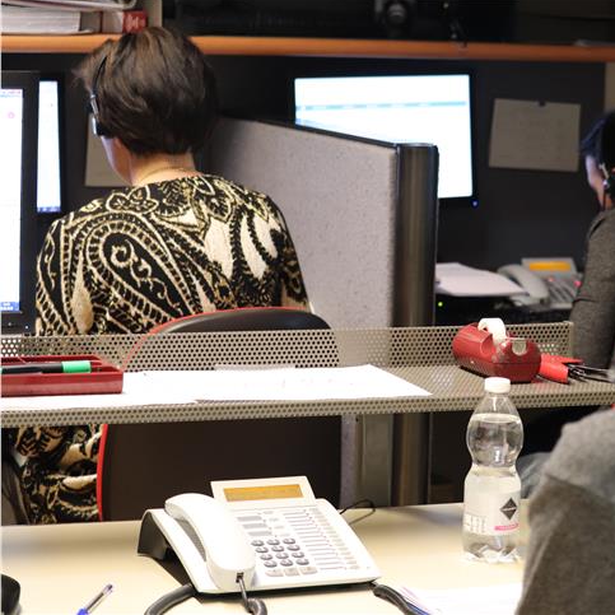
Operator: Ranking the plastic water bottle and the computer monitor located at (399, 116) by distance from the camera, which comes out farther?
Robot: the computer monitor
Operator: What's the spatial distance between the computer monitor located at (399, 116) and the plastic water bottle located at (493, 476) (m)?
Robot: ~1.82 m
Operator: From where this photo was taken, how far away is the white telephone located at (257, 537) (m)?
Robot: ~2.38 m
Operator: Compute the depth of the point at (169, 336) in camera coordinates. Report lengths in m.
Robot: ~2.56 m
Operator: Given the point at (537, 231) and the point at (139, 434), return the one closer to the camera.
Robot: the point at (139, 434)
